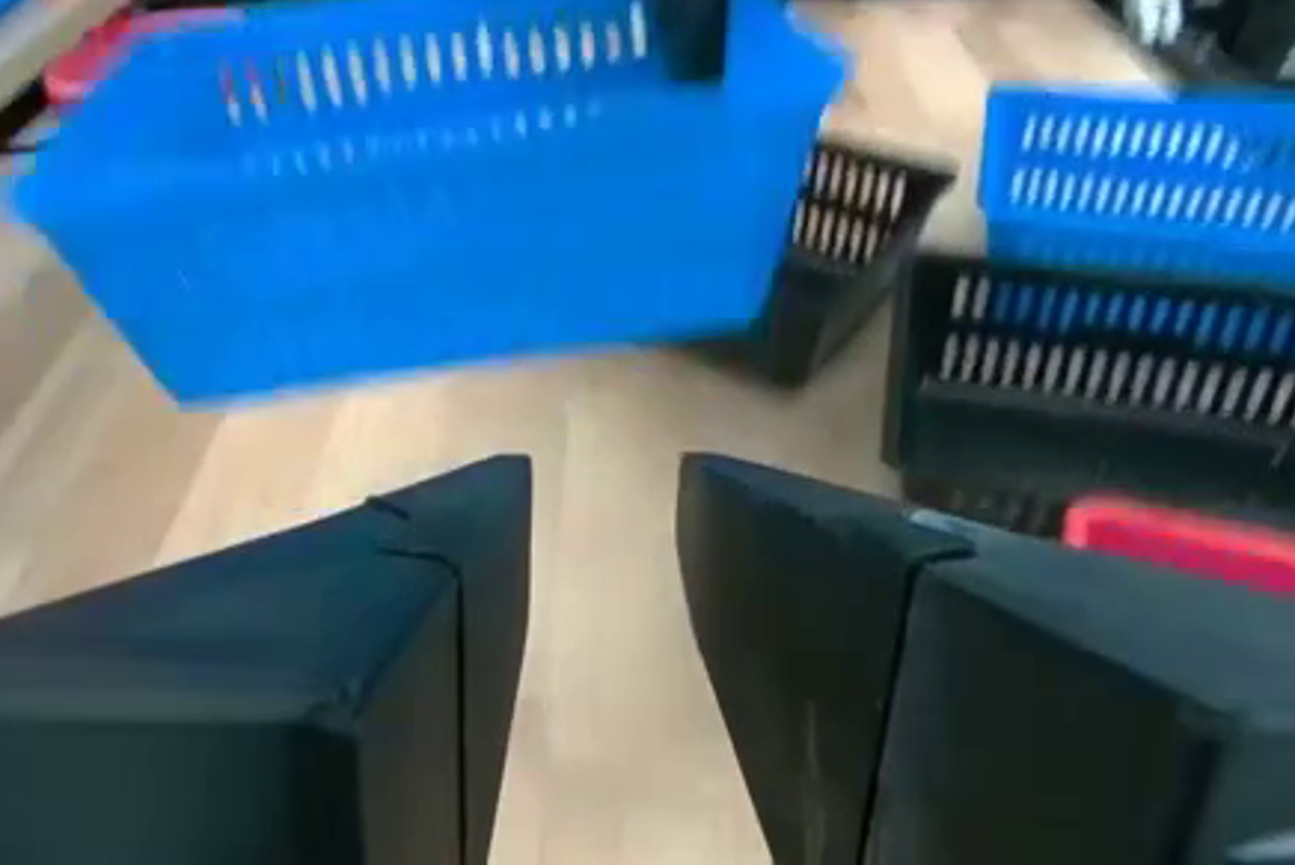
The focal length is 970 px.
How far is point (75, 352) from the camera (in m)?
0.473
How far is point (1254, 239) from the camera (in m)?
0.348
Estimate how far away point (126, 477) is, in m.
0.392
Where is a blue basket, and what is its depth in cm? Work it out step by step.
Pixel: (387, 179)
Opposite edges: (38, 225), (818, 124)
Span in pixels = √((818 - 38)² + (225 - 124)²) = 787 px
Actual span ≈ 13.3 cm
Depth = focal length · actual span / span in pixels = 970 · 13.3 / 787 = 16.4 cm
